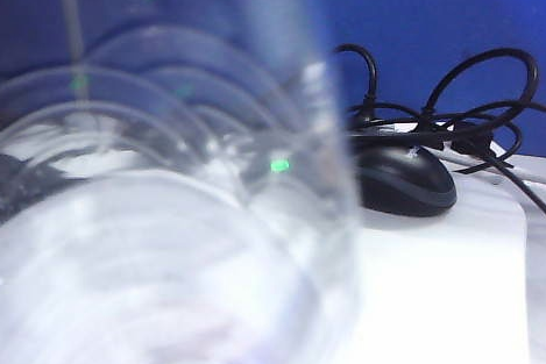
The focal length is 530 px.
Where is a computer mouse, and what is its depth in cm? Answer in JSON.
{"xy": [403, 180], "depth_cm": 30.9}
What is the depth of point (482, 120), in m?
0.407
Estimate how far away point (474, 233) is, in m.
0.307
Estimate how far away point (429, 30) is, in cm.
48.2
